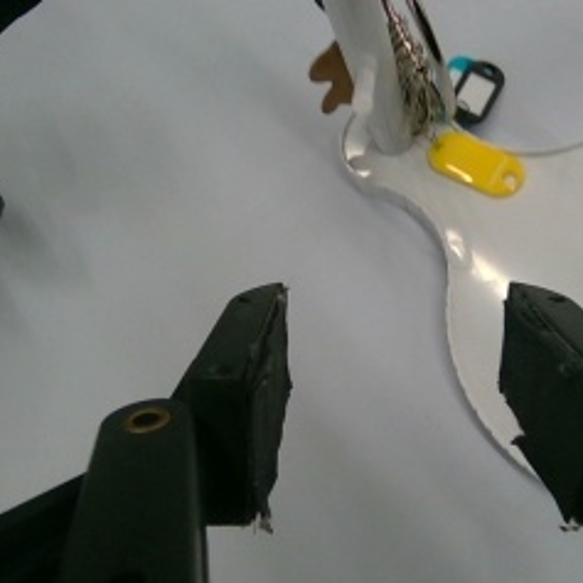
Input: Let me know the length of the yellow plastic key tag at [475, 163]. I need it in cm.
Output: 4.8
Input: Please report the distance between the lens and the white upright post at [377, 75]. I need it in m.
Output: 0.215
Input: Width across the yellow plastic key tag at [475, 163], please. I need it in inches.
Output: 0.9
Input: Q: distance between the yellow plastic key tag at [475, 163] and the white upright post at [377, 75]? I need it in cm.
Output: 7.4
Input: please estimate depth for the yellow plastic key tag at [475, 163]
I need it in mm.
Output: 263
